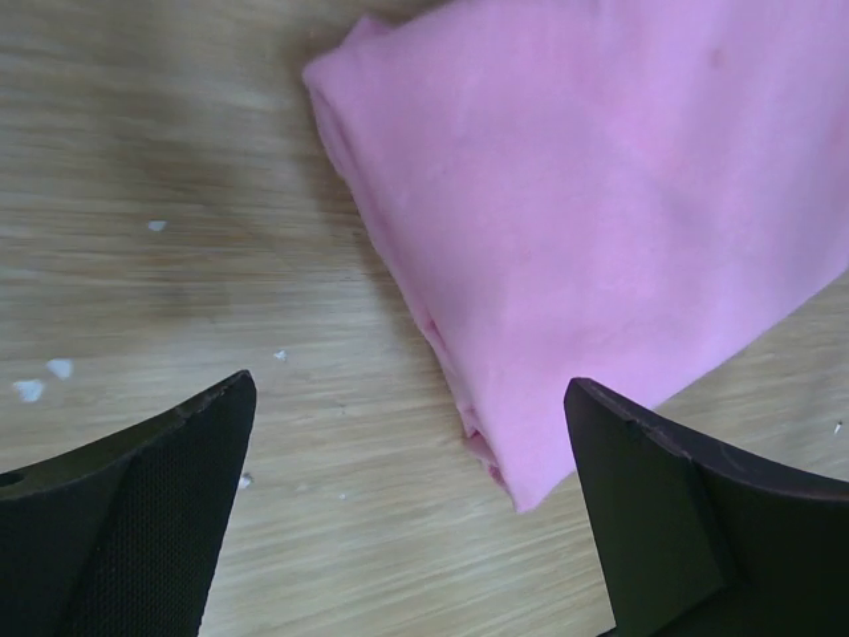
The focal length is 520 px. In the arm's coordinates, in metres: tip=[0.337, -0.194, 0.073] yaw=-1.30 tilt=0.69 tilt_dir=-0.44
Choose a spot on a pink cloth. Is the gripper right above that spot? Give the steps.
Pink cloth: at (600, 186)
Where the gripper would land: (345, 322)
Gap right in the picture ≈ 0.083 m
Gap up in the picture ≈ 0.050 m
Picture right, in the arm's axes = (cos(yaw), sin(yaw)) = (cos(-1.30), sin(-1.30)) = (0.267, -0.964)
Picture up, in the arm's axes = (-sin(yaw), cos(yaw)) = (0.964, 0.267)
Move = gap right × picture right + gap up × picture up = 0.083 × (0.267, -0.964) + 0.050 × (0.964, 0.267) = (0.070, -0.067) m
New position = tip + move = (0.337, -0.194) + (0.070, -0.067) = (0.407, -0.261) m
Distance to move = √(0.070² + (-0.067)²) = 0.097 m
Lined up (within 0.02 m)? 0.097 ≥ 0.02, so no
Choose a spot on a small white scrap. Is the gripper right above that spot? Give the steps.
Small white scrap: at (31, 390)
Where the gripper would land: (345, 322)
Gap right in the picture ≈ -0.098 m
Gap up in the picture ≈ -0.003 m
Picture right, in the arm's axes = (cos(yaw), sin(yaw)) = (cos(-1.30), sin(-1.30)) = (0.267, -0.964)
Picture up, in the arm's axes = (-sin(yaw), cos(yaw)) = (0.964, 0.267)
Move = gap right × picture right + gap up × picture up = -0.098 × (0.267, -0.964) + (-0.003) × (0.964, 0.267) = (-0.029, 0.094) m
New position = tip + move = (0.337, -0.194) + (-0.029, 0.094) = (0.308, -0.100) m
Distance to move = √((-0.029)² + 0.094²) = 0.098 m
Lined up (within 0.02 m)? 0.098 ≥ 0.02, so no
